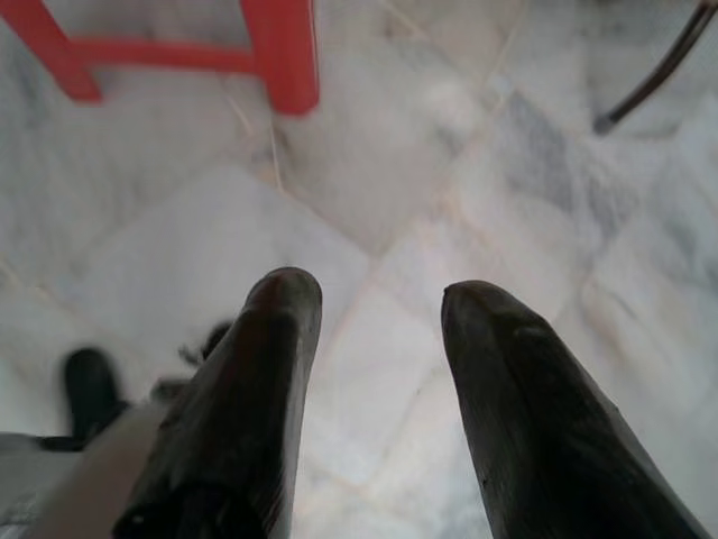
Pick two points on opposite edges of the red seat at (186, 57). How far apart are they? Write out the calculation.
True size ≈ 30.7 cm
Edge pixels: (38, 57), (315, 57)
Apparent size = 315 − 38 = 277 px
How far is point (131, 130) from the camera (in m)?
0.620
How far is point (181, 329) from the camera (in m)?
0.622
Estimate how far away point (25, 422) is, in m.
0.598
